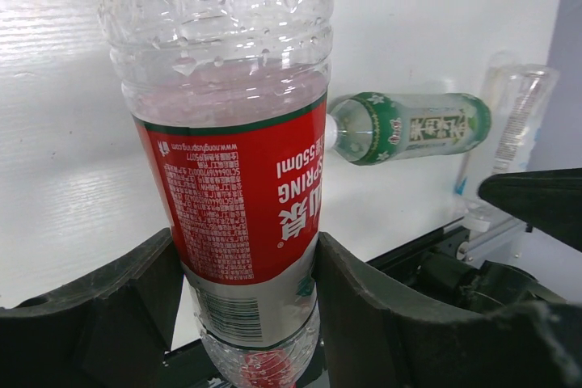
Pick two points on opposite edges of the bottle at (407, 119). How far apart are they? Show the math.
True span ≈ 5.7 cm
Opposite edges: (405, 94), (411, 157)
Span in pixels = √((411 - 405)² + (157 - 94)²) = 63 px
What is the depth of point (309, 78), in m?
0.091
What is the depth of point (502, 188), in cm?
17.4
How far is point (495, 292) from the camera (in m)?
0.375
